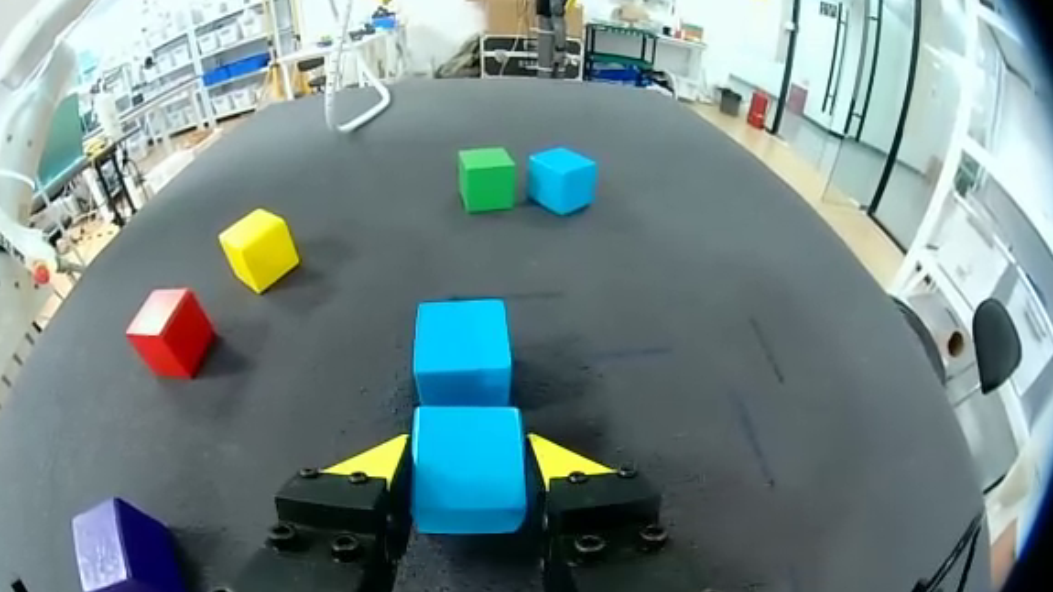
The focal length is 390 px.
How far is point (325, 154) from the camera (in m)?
0.317
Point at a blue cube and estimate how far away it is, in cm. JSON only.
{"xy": [467, 449], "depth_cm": 9.2}
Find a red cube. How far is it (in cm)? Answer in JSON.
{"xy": [171, 332], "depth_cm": 12.8}
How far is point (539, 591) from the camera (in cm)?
8.8
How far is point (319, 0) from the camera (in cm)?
293.4
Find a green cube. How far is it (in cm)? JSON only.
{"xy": [484, 167], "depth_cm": 21.7}
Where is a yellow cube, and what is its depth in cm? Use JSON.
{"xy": [257, 244], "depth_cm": 17.0}
